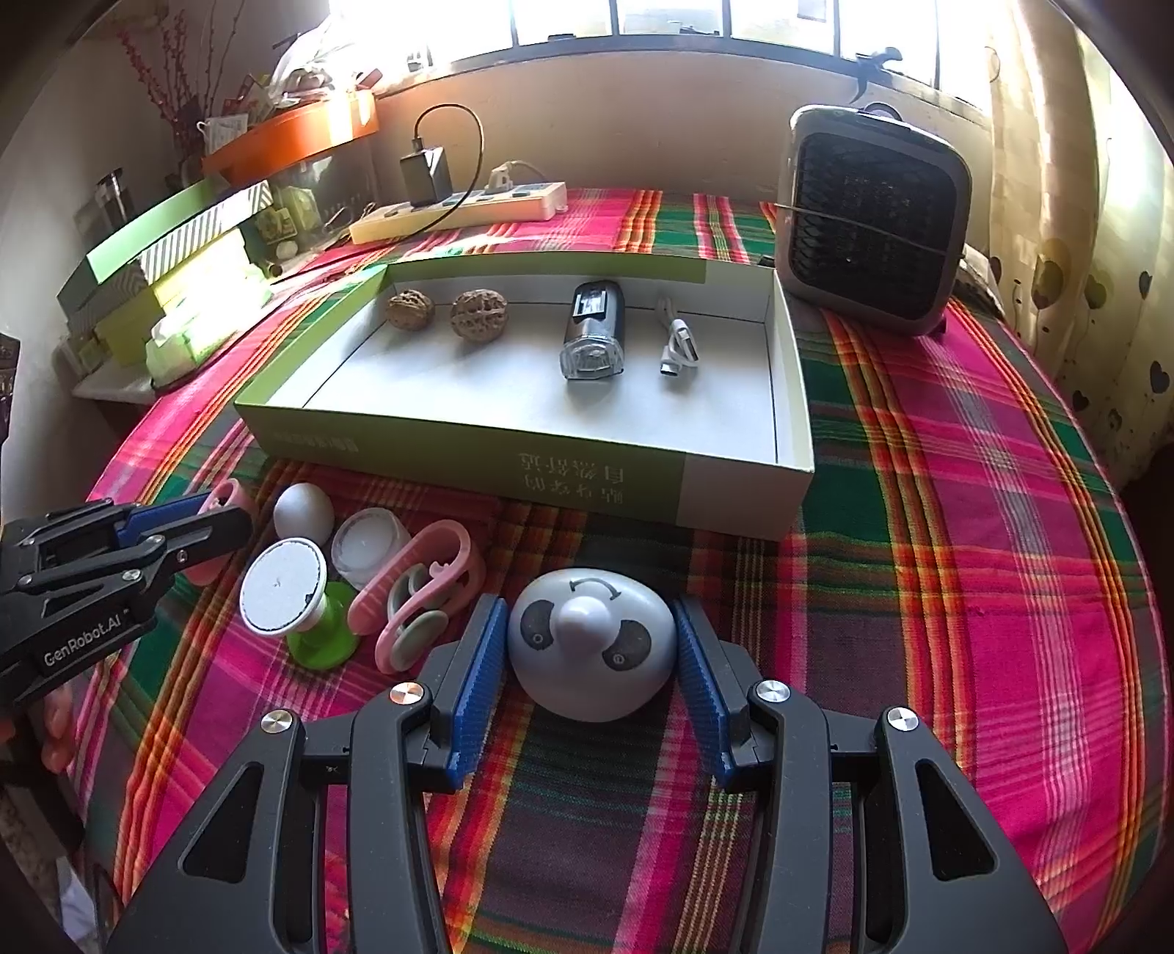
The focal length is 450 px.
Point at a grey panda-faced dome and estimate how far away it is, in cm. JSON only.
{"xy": [591, 643], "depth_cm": 10.1}
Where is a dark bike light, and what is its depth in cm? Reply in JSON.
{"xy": [593, 330], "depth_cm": 19.0}
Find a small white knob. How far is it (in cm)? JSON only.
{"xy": [302, 511], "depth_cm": 14.1}
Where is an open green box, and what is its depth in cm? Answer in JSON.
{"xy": [469, 458], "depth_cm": 14.7}
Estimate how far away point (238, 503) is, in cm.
15.0
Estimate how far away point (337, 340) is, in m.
0.227
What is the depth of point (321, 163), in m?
0.419
